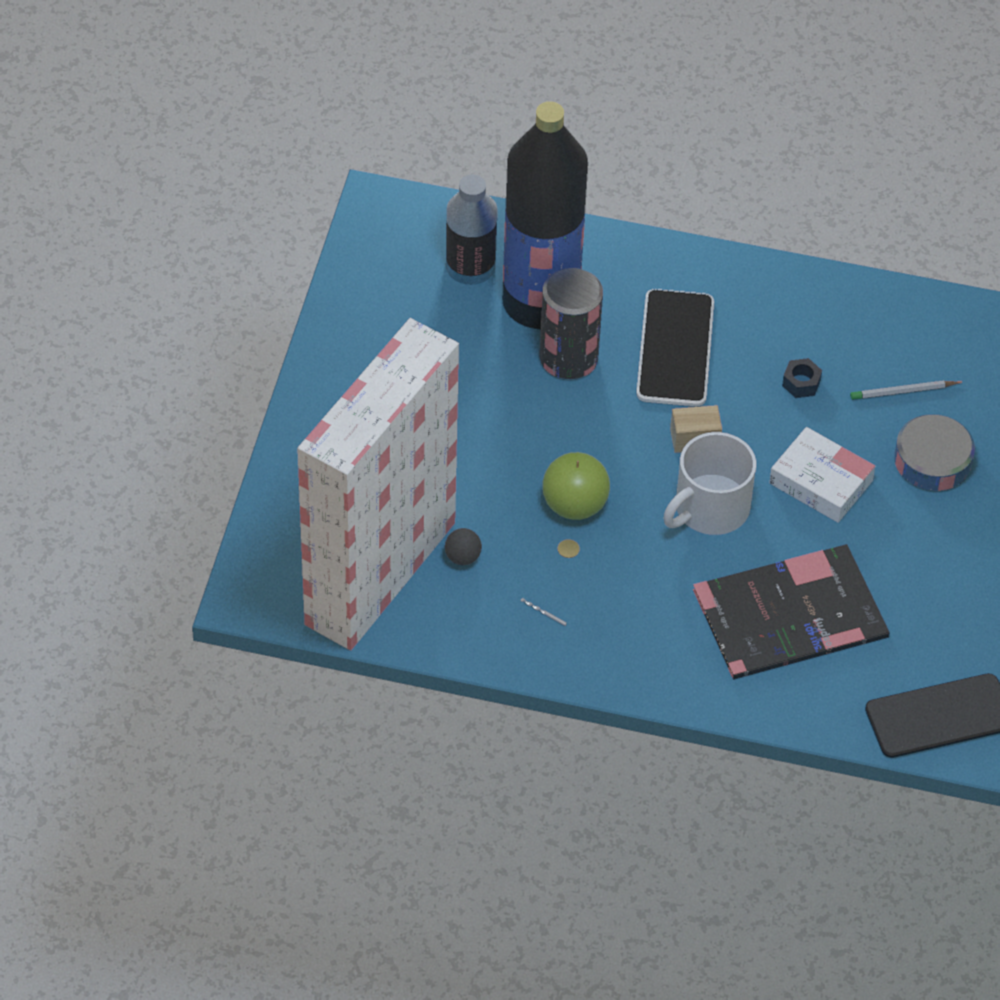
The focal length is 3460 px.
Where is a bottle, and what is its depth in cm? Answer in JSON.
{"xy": [542, 212], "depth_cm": 373.6}
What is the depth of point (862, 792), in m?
4.452
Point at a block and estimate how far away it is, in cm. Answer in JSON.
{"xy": [693, 424], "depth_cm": 377.2}
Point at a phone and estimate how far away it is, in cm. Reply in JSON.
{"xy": [936, 715], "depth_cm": 358.9}
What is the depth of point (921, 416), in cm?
379.0
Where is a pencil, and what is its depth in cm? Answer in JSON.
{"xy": [901, 389], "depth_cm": 384.6}
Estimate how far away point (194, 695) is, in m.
4.517
